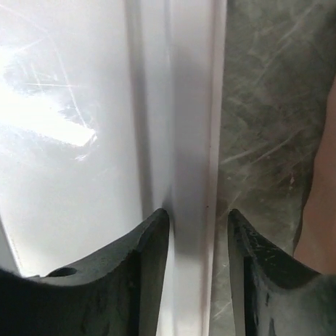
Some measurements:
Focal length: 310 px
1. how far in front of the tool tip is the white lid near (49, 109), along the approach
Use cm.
Something like 1.9 centimetres.
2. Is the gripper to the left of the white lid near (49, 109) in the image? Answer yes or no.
no
